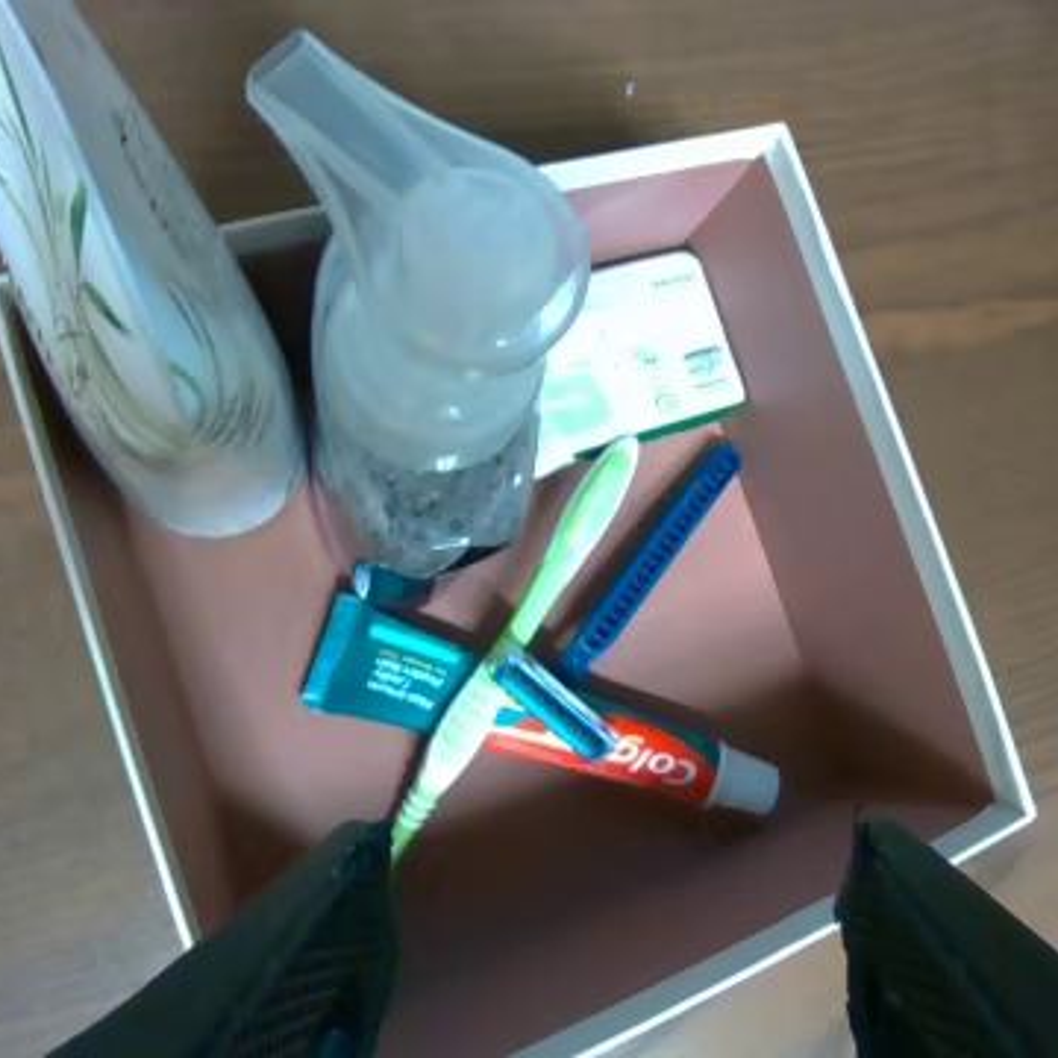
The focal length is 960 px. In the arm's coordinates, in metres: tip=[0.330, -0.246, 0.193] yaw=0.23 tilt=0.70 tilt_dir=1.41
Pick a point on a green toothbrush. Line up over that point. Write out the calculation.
Green toothbrush: pixel (462, 730)
Where the gripper would land: (386, 758)
Gap right in the picture ~ 0.020 m
Gap up in the picture ~ 0.009 m
Picture right, in the arm's axes = (cos(yaw), sin(yaw)) = (cos(0.23), sin(0.23)) = (0.974, 0.228)
Picture up, in the arm's axes = (-sin(yaw), cos(yaw)) = (-0.228, 0.974)
Move = gap right * picture right + gap up * picture up = 0.020 * (0.974, 0.228) + 0.009 * (-0.228, 0.974) = (0.017, 0.013) m
Target = tip + move = (0.330, -0.246) + (0.017, 0.013) = (0.347, -0.233) m
Distance to move = sqrt(0.017**2 + 0.013**2) = 0.021 m
Lined up before the move (within 0.02 m)? 0.021 >= 0.02, so no
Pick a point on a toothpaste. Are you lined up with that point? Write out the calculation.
Toothpaste: pixel (392, 671)
Where the gripper would land: (386, 758)
Gap right in the picture ~ 0.000 m
Gap up in the picture ~ 0.026 m
Picture right, in the arm's axes = (cos(yaw), sin(yaw)) = (cos(0.23), sin(0.23)) = (0.974, 0.228)
Picture up, in the arm's axes = (-sin(yaw), cos(yaw)) = (-0.228, 0.974)
Move = gap right * picture right + gap up * picture up = 0.000 * (0.974, 0.228) + 0.026 * (-0.228, 0.974) = (-0.006, 0.025) m
Target = tip + move = (0.330, -0.246) + (-0.006, 0.025) = (0.324, -0.221) m
Distance to move = sqrt((-0.006)**2 + 0.025**2) = 0.026 m
Lined up (within 0.02 m)? 0.026 >= 0.02, so no
